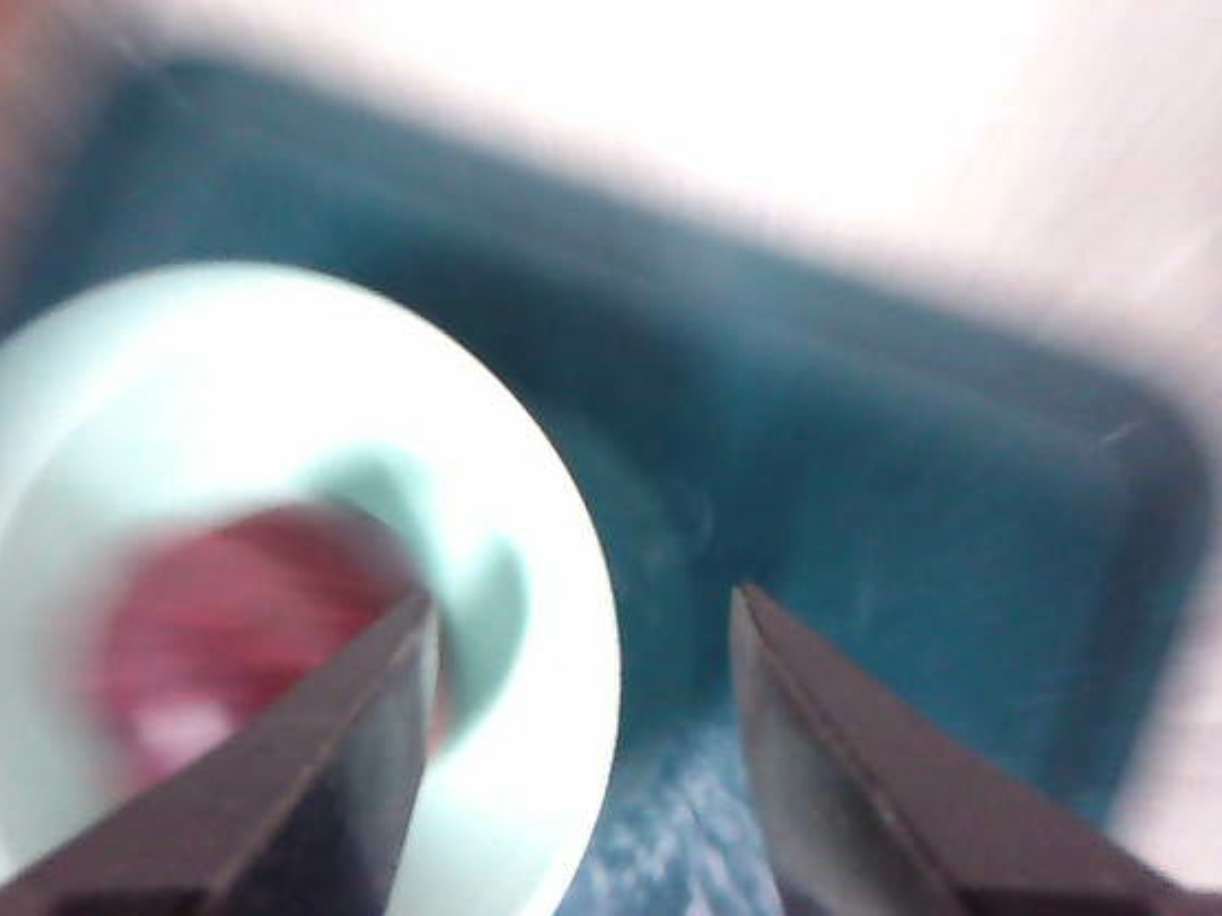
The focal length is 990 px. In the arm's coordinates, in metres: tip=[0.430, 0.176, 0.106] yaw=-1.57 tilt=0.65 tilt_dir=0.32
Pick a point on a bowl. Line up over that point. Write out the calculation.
Bowl: pixel (538, 589)
Where the gripper would land: (672, 626)
Error right in the picture ≈ -0.022 m
Error up in the picture ≈ 0.006 m
Picture right, in the arm's axes = (cos(yaw), sin(yaw)) = (cos(-1.57), sin(-1.57)) = (0.001, -1.000)
Picture up, in the arm's axes = (-sin(yaw), cos(yaw)) = (1.000, 0.001)
Move = error right * picture right + error up * picture up = -0.022 * (0.001, -1.000) + 0.006 * (1.000, 0.001) = (0.006, 0.022) m
Goal = tip + move = (0.430, 0.176) + (0.006, 0.022) = (0.436, 0.198) m
Distance to move = sqrt(0.006^2 + 0.022^2) = 0.023 m
Lined up before moving (within 0.02 m)? 0.023 >= 0.02, so no
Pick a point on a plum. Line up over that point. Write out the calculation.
Plum: pixel (221, 641)
Where the gripper would land: (672, 626)
Error right in the picture ≈ -0.075 m
Error up in the picture ≈ -0.004 m
Picture right, in the arm's axes = (cos(yaw), sin(yaw)) = (cos(-1.57), sin(-1.57)) = (0.001, -1.000)
Picture up, in the arm's axes = (-sin(yaw), cos(yaw)) = (1.000, 0.001)
Move = error right * picture right + error up * picture up = -0.075 * (0.001, -1.000) + (-0.004) * (1.000, 0.001) = (-0.004, 0.075) m
Goal = tip + move = (0.430, 0.176) + (-0.004, 0.075) = (0.426, 0.251) m
Distance to move = sqrt((-0.004)^2 + 0.075^2) = 0.075 m
Lined up before moving (within 0.02 m)? 0.075 >= 0.02, so no
